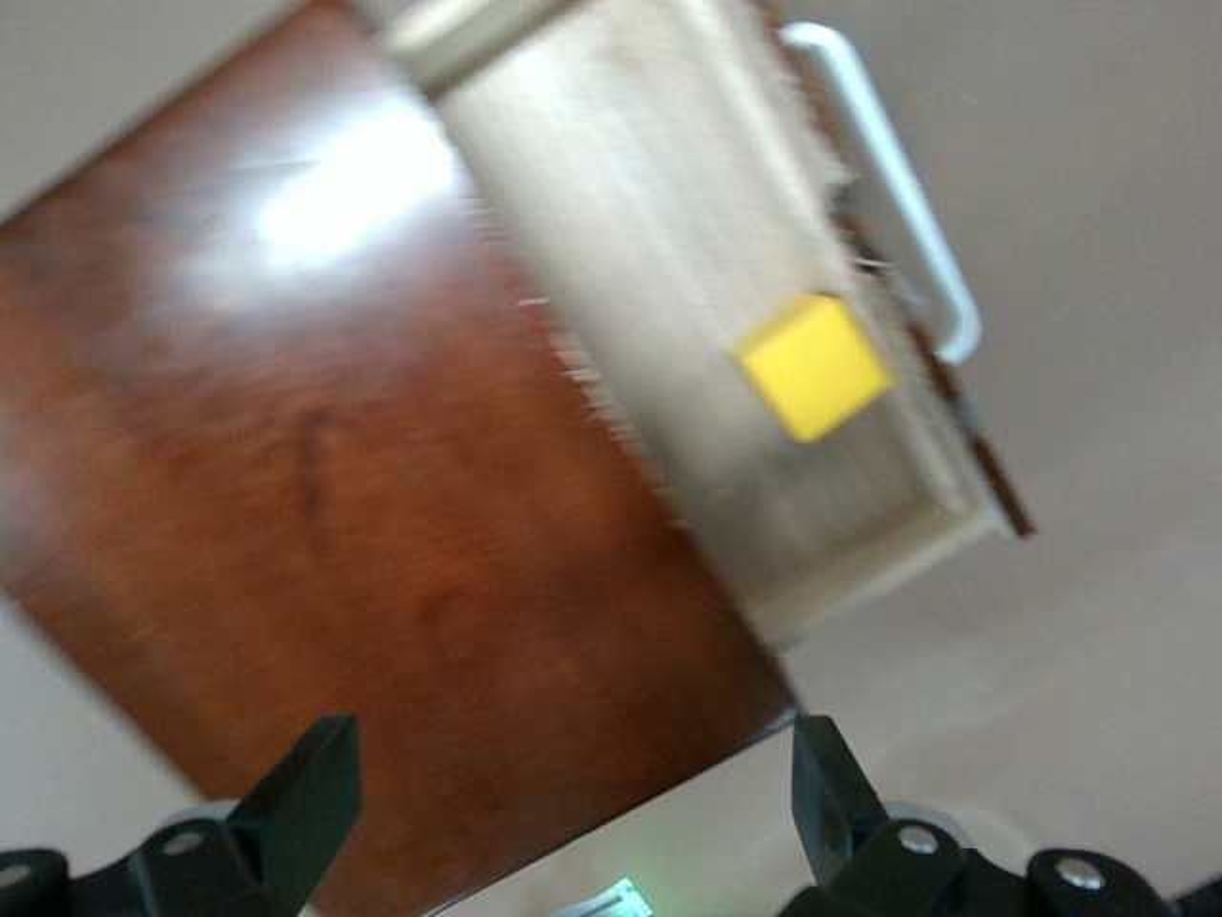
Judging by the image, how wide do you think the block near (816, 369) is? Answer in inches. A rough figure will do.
My estimate is 2 in.
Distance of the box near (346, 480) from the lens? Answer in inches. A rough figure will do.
I'd estimate 12 in.
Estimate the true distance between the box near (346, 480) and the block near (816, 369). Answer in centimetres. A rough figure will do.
They're about 21 cm apart.
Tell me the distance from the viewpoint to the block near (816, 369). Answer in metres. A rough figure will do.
It's about 0.33 m away.
